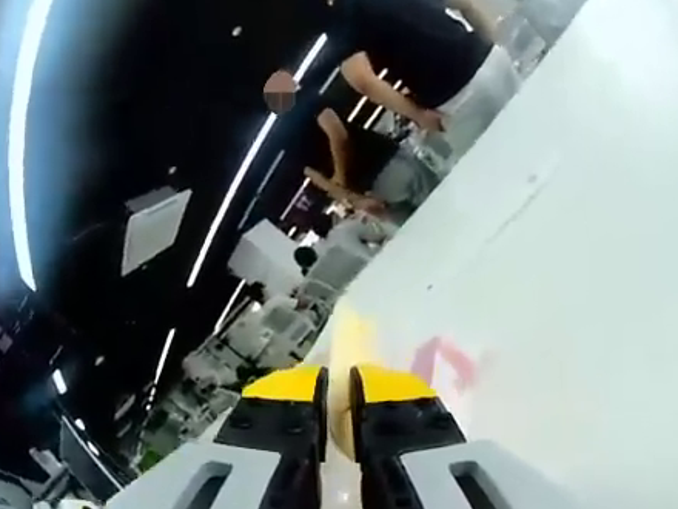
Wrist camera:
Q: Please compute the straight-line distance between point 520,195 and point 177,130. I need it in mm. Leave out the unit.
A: 3121
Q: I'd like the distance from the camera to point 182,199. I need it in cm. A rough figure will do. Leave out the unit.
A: 327
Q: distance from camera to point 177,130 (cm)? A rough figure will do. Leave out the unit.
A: 268
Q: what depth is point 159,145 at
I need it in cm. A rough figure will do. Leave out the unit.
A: 261
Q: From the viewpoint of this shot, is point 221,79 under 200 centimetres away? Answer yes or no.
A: No
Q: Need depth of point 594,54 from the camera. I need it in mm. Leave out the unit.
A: 332
